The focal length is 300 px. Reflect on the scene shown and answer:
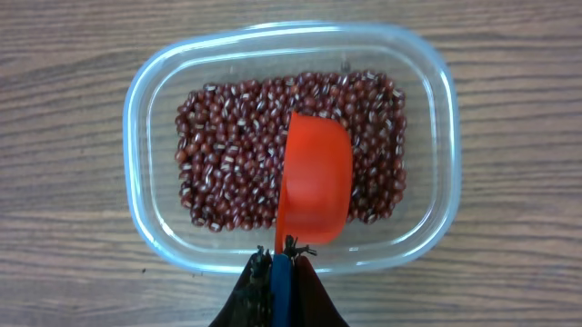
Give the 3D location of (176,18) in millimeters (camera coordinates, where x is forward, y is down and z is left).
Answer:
(215, -105, 82)

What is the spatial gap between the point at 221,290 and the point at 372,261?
11.1 centimetres

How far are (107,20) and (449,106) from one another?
25.5 cm

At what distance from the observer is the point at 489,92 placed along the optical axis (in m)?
0.201

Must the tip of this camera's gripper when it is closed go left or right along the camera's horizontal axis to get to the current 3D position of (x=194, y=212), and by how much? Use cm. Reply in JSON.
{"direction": "left", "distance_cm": 5.6}

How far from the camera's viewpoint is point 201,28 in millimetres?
213

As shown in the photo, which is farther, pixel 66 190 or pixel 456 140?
pixel 66 190

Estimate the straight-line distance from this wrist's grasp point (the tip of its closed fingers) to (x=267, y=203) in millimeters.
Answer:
89

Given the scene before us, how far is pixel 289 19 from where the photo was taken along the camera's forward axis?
0.209m

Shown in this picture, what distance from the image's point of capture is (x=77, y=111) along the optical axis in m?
0.221

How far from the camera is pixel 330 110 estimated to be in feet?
0.573

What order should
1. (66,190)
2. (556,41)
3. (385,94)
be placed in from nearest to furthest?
(385,94) → (556,41) → (66,190)

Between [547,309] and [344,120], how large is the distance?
0.636 ft

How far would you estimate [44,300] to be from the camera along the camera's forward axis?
0.226m

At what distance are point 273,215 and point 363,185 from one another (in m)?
0.058

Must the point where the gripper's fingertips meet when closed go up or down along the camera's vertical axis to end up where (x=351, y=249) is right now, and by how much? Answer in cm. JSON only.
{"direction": "down", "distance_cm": 2.7}

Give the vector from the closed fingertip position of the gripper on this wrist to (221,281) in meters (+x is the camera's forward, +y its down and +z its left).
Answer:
(0.121, 0.053, 0.049)

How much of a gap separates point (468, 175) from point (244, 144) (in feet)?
0.507

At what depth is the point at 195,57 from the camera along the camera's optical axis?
0.478 ft

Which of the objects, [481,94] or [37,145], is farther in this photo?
[37,145]

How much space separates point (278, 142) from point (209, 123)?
0.140 ft

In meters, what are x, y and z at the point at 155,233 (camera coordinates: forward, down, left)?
(0.144, 0.035, 0.065)

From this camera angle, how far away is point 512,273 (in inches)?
7.97

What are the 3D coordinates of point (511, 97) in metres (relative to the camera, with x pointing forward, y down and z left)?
(0.200, -0.044, -0.152)

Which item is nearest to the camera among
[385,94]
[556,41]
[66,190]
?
[385,94]

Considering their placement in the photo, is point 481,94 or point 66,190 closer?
point 481,94

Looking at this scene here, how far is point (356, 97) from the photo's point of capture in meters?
0.172
